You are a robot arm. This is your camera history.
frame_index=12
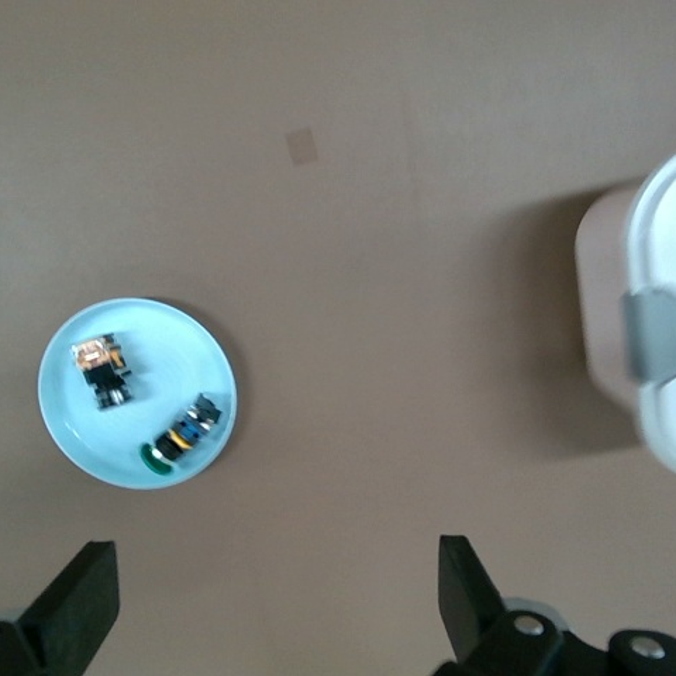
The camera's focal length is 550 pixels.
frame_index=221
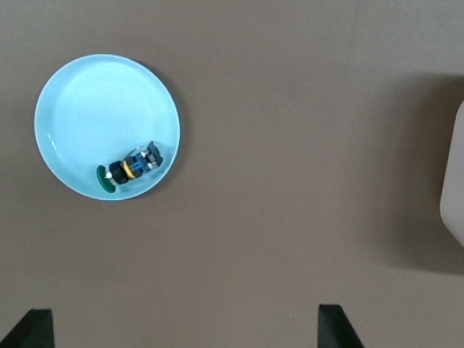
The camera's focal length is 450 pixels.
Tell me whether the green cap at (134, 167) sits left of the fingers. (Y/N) Y
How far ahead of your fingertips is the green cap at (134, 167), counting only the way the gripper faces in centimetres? around 38cm
